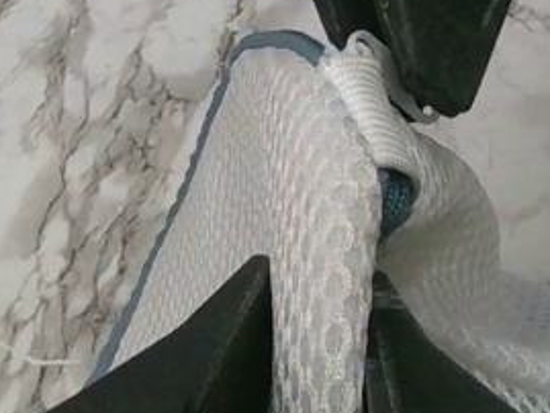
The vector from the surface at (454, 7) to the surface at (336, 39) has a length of 2.0 centimetres.
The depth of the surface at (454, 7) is 14.0 centimetres.
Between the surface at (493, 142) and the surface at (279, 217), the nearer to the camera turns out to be the surface at (279, 217).
